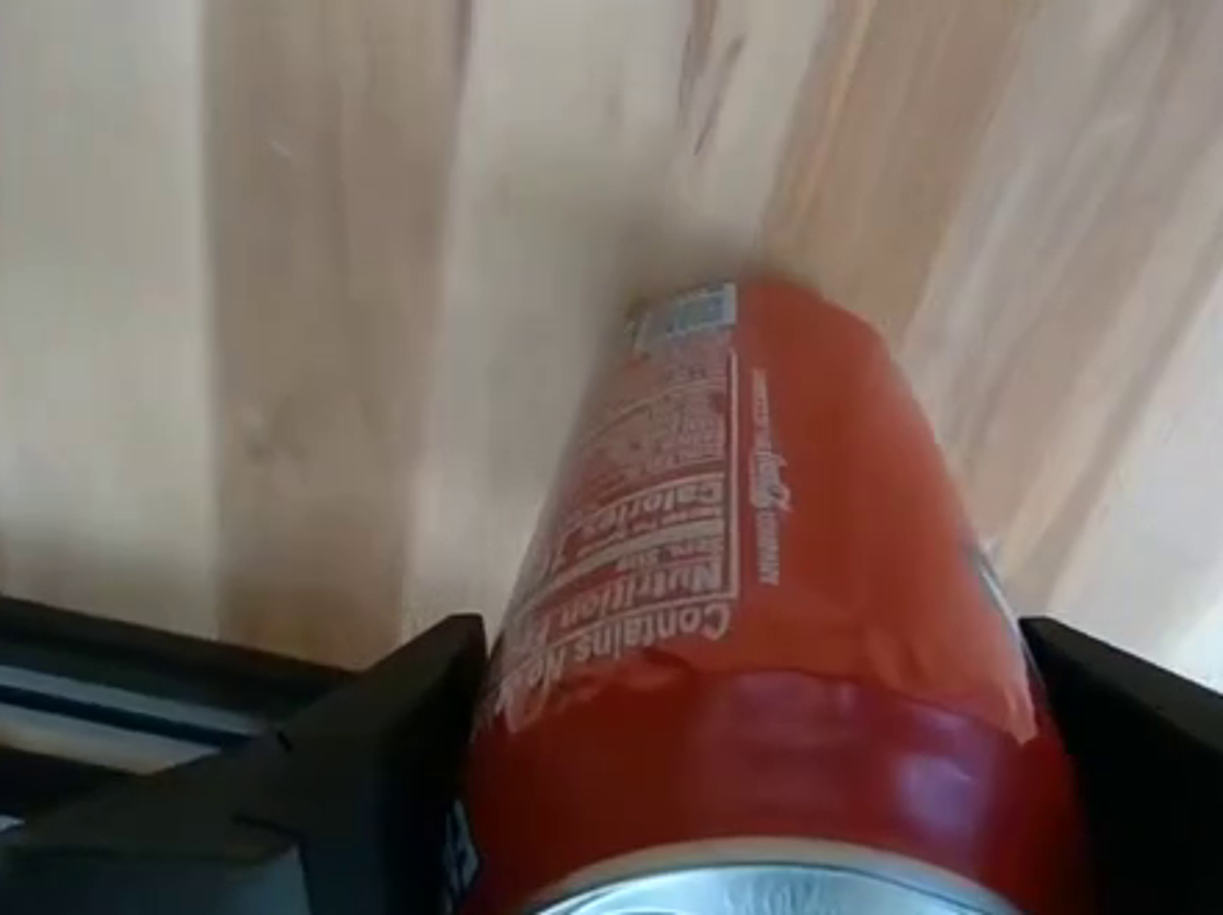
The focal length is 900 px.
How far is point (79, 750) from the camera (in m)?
0.228
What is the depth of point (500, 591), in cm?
20.8
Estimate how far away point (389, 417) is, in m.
0.185
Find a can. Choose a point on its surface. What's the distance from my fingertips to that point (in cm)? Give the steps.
Where the fingertips would meet: at (773, 651), depth ≈ 10.9 cm
Can: at (769, 819), depth ≈ 6.5 cm
Ahead = object depth - fingertip depth = 6.5 - 10.9 = -4.4 cm
Right of the fingertips ≈ -0.5 cm
Down from the fingertips ≈ 0.5 cm
Straight-line distance = √(ahead² + right² + down²) = √((-4.4)² + (-0.5)² + 0.5²) = 4.5 cm
